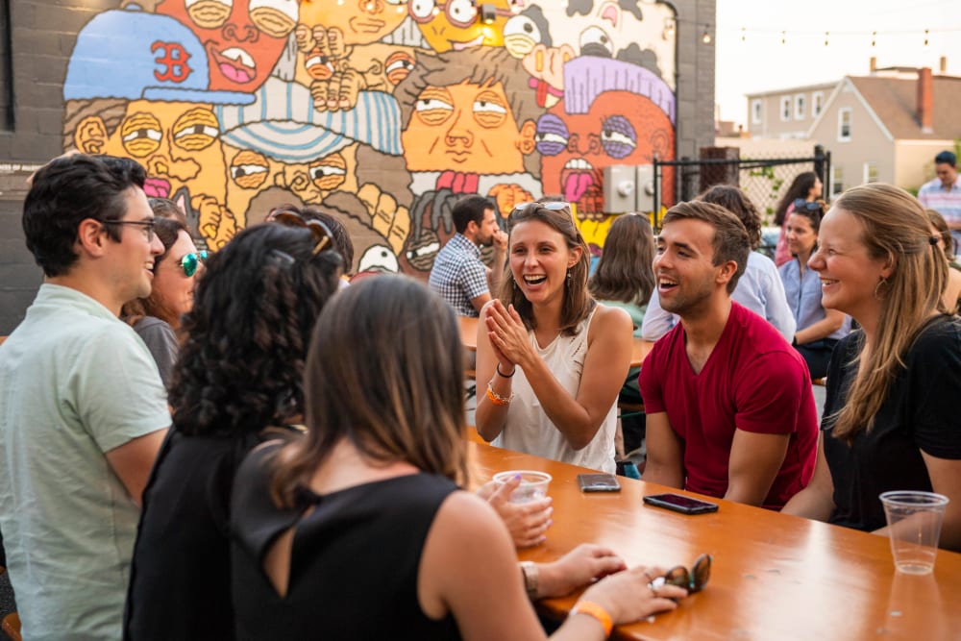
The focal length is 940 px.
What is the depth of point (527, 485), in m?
2.240
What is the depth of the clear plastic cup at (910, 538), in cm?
194.0
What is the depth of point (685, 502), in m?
2.451
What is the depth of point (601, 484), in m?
2.643
